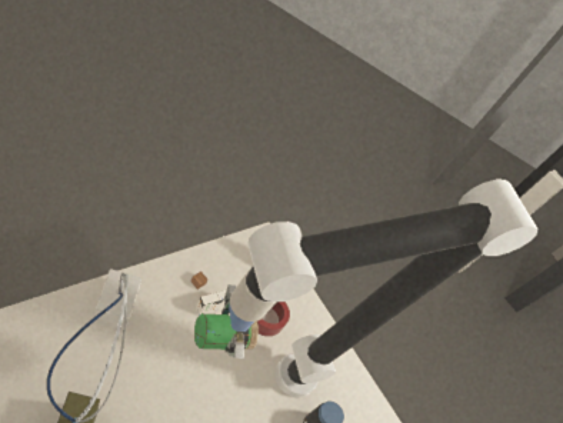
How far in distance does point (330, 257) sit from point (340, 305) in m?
1.863

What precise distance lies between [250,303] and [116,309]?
53.1 centimetres

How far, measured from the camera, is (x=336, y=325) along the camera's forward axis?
116.4 cm

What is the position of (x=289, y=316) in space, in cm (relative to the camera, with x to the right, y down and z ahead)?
(2.2, 28.5, 142.0)

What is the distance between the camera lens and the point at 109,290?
1.258m

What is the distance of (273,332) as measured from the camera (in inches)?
54.96

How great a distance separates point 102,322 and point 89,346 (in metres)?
0.067

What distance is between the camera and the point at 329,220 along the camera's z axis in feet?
9.563

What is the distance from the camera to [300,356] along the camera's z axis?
4.097 feet

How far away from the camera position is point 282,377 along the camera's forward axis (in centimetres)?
131.7

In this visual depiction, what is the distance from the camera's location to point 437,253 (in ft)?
3.082

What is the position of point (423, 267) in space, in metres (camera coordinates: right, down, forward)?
(0.253, 0.102, 0.964)

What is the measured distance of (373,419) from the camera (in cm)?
137.4

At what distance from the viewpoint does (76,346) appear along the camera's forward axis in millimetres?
1217

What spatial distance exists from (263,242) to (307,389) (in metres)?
0.683

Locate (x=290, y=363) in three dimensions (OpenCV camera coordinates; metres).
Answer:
(0.025, 0.389, 1.331)

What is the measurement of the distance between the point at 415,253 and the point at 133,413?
2.484 ft
